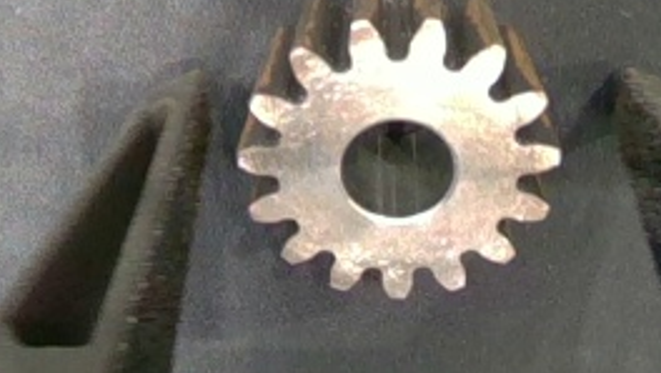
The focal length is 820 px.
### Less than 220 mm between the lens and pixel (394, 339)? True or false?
true

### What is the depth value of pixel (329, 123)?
approx. 104 mm

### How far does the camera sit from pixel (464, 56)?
approx. 103 mm

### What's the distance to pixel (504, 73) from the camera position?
approx. 105 mm

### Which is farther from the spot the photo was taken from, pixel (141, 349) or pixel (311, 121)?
pixel (311, 121)

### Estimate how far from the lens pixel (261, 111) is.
approx. 104 mm

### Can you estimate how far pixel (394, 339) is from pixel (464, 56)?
approx. 68 mm

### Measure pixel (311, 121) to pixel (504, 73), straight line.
approx. 26 mm

